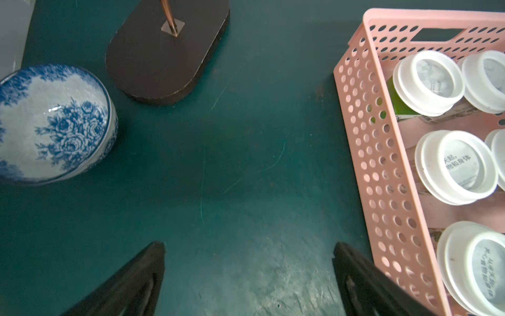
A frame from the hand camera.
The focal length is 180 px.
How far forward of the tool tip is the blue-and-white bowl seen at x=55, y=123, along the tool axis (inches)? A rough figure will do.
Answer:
5 in
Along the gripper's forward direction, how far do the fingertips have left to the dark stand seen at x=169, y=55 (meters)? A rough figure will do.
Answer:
0.20 m
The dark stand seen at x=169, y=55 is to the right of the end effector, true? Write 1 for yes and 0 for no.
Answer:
0
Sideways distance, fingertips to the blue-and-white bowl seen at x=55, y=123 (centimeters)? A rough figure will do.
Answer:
left: 23 cm
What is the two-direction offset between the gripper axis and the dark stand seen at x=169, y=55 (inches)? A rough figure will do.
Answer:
left: 4 in, up: 4 in
